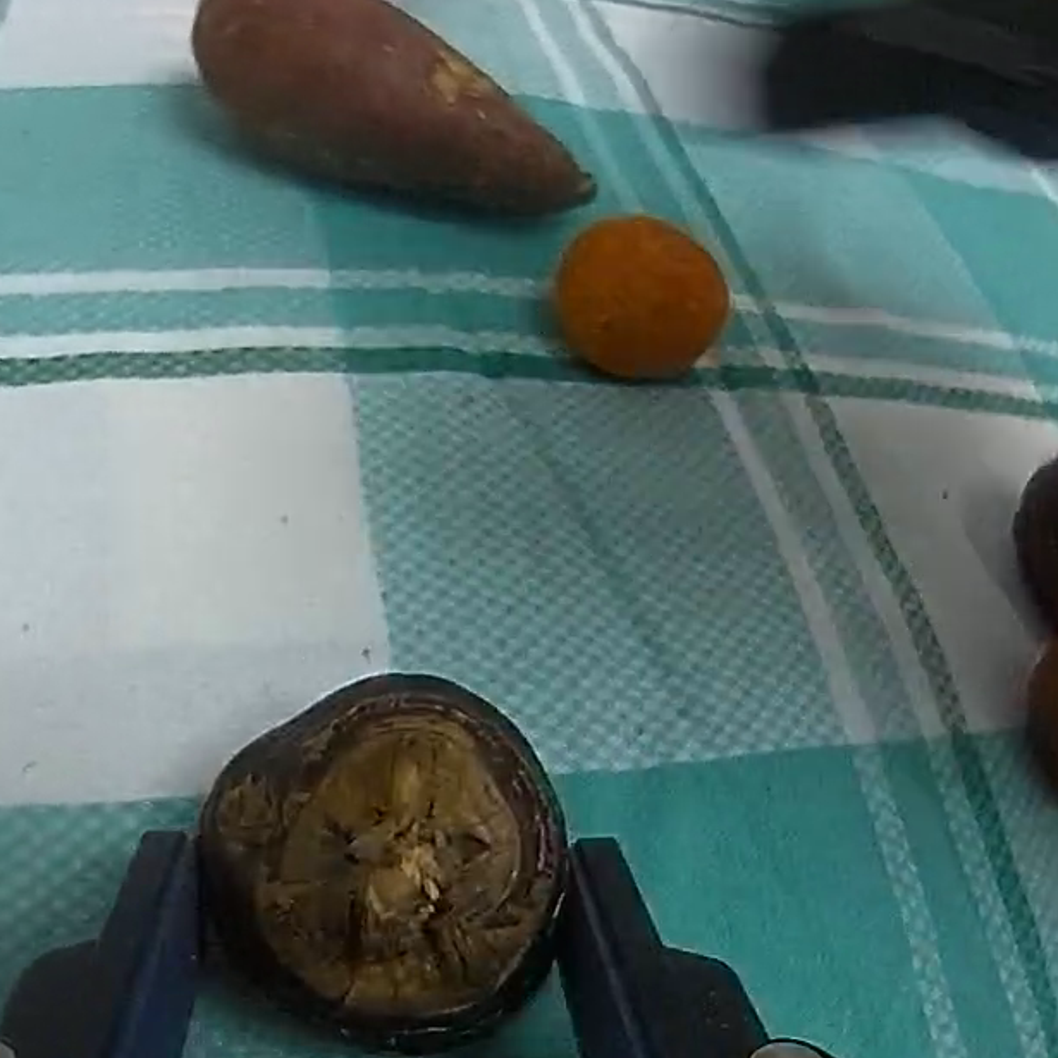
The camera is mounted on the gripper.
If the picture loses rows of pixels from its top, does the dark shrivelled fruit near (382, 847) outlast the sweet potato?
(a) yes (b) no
a
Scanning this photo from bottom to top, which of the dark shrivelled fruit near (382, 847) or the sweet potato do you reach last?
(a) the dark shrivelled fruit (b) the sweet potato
b
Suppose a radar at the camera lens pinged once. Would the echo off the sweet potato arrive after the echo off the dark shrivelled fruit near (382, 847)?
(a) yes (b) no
a
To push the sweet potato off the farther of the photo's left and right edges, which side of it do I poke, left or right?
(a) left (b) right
a
